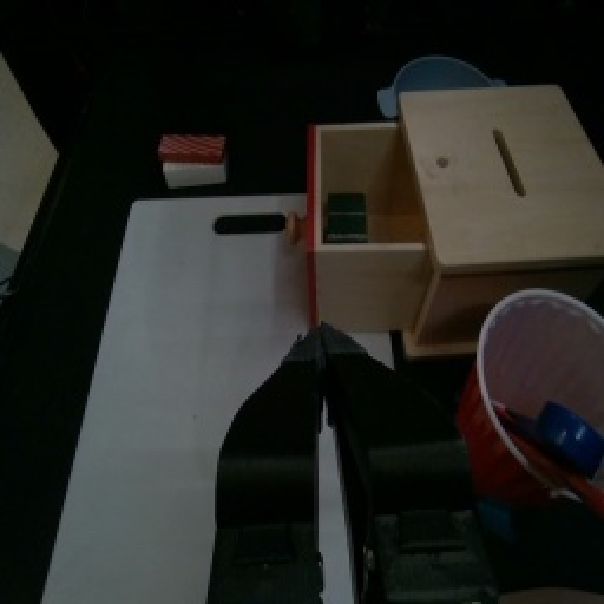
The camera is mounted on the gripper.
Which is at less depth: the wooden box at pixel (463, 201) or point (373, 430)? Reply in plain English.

Out of the wooden box at pixel (463, 201) and point (373, 430), closest to the camera is point (373, 430).

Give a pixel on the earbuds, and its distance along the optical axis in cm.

No earbuds in view, so I can't say.

